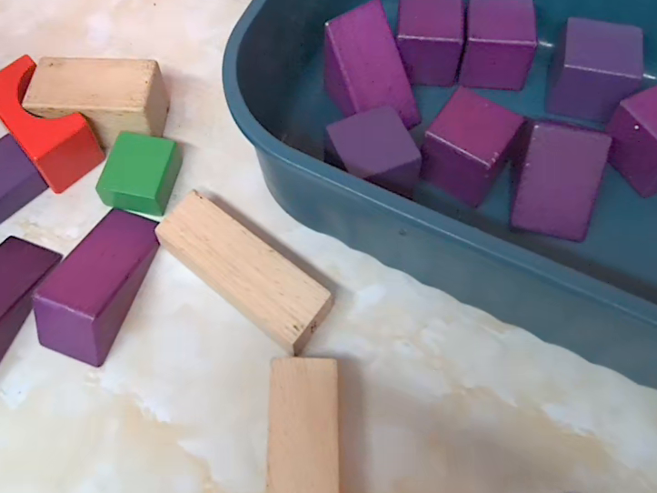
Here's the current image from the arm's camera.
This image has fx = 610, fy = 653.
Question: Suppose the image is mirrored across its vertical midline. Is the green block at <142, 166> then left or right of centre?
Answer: right

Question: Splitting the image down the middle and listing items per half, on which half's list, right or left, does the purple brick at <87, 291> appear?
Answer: left

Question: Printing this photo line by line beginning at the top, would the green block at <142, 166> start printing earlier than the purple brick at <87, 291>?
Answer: yes

